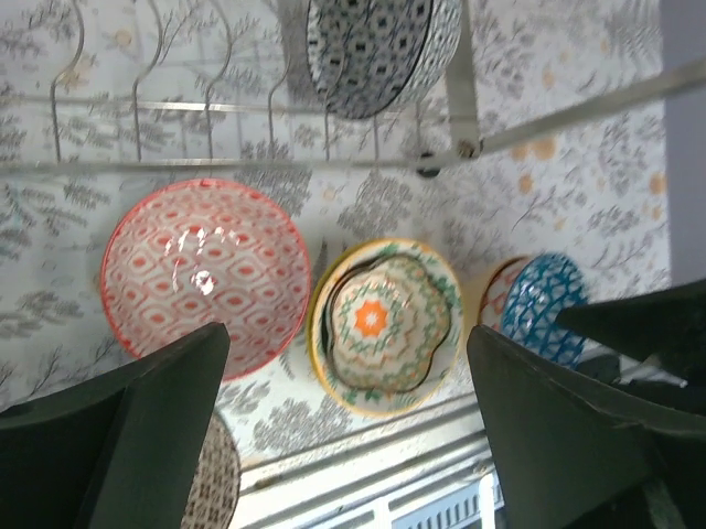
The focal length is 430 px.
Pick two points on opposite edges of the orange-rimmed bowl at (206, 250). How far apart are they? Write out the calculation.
Physical size ≈ 11.6 cm
Edges: (105, 249), (306, 301)
Size in the image = √((306 − 105)² + (301 − 249)²) = 208 px
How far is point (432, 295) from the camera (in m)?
0.32
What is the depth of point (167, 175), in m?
0.28
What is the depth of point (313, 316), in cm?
26.7
